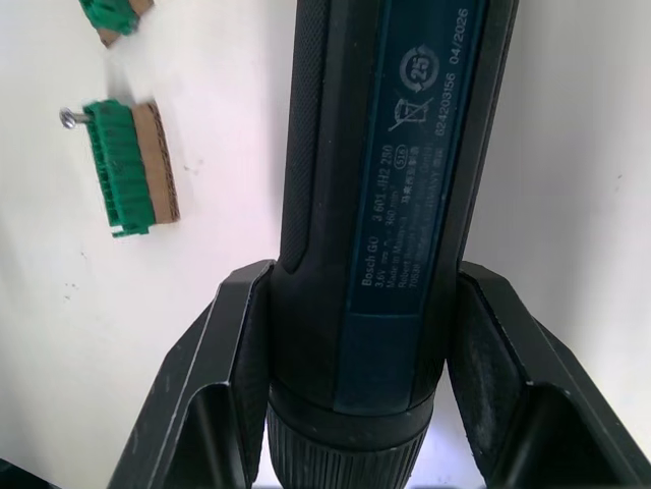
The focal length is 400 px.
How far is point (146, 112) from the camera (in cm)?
14.2
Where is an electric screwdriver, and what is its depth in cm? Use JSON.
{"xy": [397, 78], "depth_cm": 6.0}
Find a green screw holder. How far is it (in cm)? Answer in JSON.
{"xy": [116, 15], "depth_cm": 13.5}
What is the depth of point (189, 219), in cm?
15.1
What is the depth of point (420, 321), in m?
0.073
